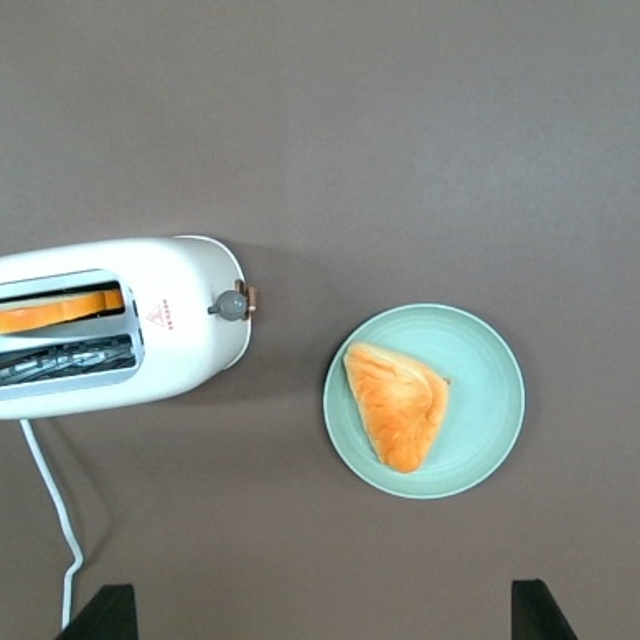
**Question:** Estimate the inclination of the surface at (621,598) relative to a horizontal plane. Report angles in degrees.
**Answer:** about 0°

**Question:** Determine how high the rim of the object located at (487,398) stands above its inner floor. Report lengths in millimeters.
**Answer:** about 12 millimeters

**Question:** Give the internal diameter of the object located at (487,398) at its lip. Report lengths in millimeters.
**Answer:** about 185 millimeters

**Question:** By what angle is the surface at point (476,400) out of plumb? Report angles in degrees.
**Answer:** about 85°

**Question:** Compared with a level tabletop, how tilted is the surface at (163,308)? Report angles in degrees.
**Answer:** about 4°

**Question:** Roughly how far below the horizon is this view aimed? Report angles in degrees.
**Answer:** about 82°

